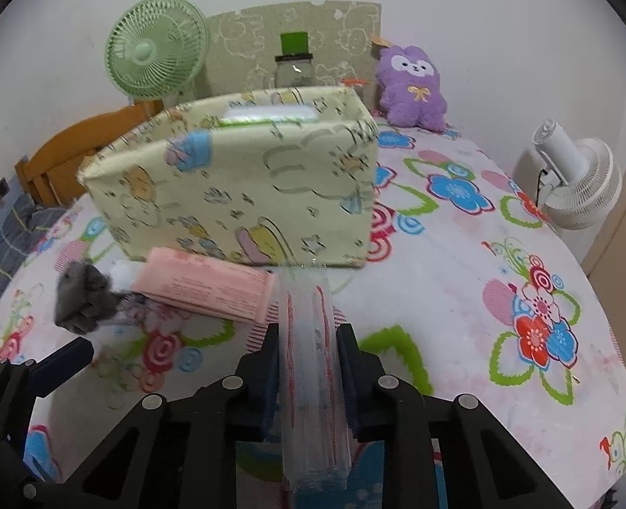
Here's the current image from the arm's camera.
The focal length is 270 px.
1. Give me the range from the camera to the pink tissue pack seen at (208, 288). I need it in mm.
approx. 152 millimetres
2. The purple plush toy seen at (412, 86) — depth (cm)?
approx. 40.3 centimetres
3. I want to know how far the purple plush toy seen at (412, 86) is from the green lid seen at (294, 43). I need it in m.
approx. 0.230 metres
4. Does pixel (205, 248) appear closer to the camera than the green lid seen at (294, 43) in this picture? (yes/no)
yes
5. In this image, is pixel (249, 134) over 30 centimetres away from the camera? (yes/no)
no
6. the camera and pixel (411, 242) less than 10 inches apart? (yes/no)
yes
